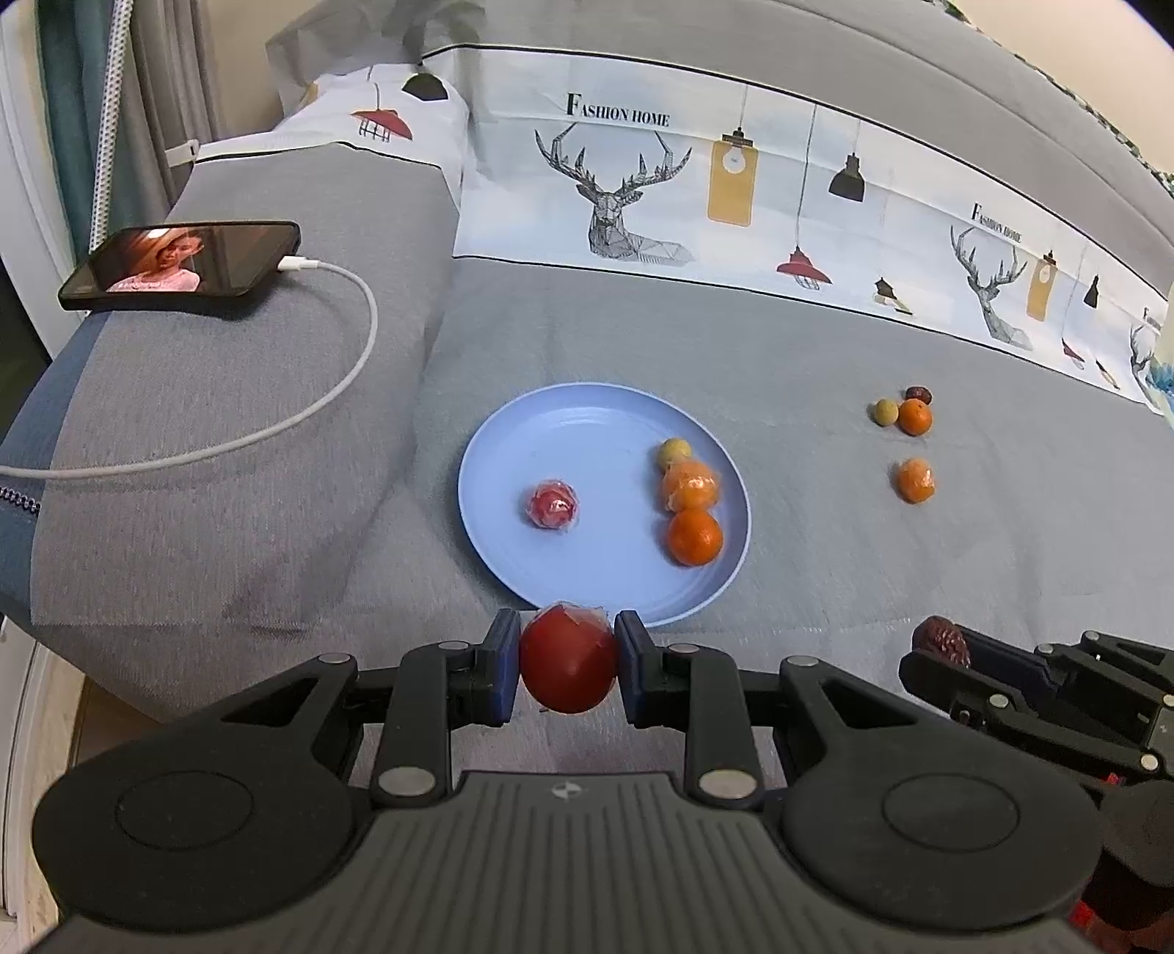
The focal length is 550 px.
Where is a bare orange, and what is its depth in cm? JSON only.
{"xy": [694, 538], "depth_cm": 34.9}
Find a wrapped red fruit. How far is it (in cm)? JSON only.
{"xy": [552, 505], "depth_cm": 34.8}
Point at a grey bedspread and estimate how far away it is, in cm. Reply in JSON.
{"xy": [808, 514], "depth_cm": 40.4}
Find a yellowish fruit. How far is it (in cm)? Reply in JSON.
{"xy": [673, 453], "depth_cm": 39.3}
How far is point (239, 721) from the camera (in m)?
0.071
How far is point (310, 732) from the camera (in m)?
0.067
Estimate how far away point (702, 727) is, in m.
0.074
